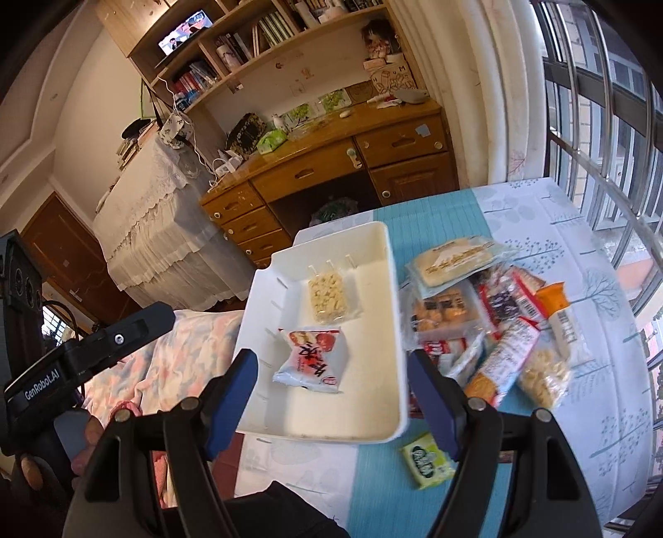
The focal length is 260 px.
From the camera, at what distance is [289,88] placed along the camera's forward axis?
1067 mm

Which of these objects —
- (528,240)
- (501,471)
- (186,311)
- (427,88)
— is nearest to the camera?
(501,471)

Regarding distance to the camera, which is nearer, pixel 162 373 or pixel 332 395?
pixel 332 395

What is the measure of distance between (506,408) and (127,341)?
364 millimetres

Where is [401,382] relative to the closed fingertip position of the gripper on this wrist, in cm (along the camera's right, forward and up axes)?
(6.8, 10.4, -6.0)

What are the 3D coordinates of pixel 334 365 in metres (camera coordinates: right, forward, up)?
(0.003, 0.355, -0.116)

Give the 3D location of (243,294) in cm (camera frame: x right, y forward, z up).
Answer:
(-56.1, 153.8, -5.7)

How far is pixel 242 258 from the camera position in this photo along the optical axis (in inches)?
58.46

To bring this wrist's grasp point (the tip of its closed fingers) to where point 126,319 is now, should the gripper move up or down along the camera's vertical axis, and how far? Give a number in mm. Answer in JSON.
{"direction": "up", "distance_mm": 18}

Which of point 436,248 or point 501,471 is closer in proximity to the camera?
point 501,471

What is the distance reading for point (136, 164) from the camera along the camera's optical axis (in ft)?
3.456

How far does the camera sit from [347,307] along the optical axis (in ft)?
1.336

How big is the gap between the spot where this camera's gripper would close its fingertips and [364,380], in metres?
0.235

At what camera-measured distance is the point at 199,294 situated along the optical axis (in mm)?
1620

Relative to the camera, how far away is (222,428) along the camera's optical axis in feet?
0.236

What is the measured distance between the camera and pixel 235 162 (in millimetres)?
1165

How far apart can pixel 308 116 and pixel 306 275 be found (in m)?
1.176

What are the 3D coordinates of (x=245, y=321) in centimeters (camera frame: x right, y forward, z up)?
(-14.1, 39.1, -5.9)

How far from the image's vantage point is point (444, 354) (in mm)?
296

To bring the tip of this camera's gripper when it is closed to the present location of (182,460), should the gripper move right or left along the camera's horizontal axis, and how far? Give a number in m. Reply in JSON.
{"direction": "left", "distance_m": 0.042}

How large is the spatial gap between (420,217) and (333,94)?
3.566ft

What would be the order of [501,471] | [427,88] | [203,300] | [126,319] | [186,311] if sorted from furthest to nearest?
[203,300] → [186,311] → [427,88] → [501,471] → [126,319]

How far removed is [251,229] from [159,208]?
59.1cm

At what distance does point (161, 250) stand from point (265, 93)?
112.3 centimetres

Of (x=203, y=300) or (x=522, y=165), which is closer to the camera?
(x=522, y=165)

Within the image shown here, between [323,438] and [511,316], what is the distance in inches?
11.84

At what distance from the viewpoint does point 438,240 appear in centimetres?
42.6
